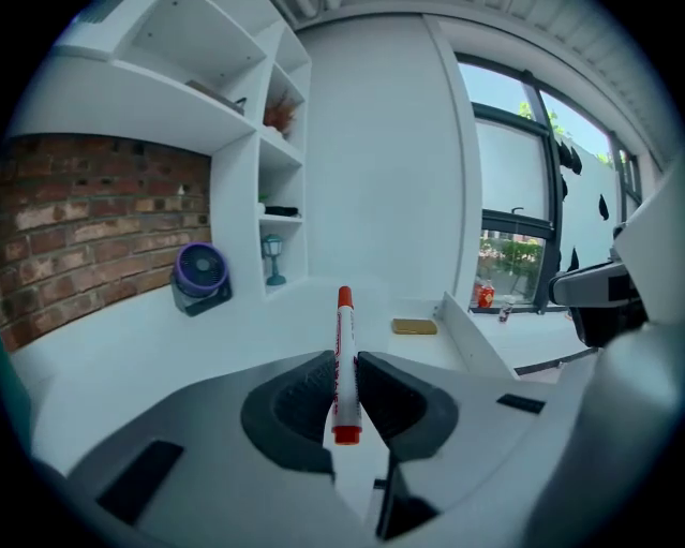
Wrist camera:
What depth would a depth sensor at the camera report for the purple desk fan located at (198, 276)? [millimeters] 353
What depth would a depth sensor at the camera report for the spot at pixel (235, 324)? [millimeters] 332
What depth would a depth sensor at the camera report for the spot at pixel (369, 269)? [millimeters] 775
What depth would a depth sensor at the camera report for the spot at pixel (325, 220)? [millimeters] 747
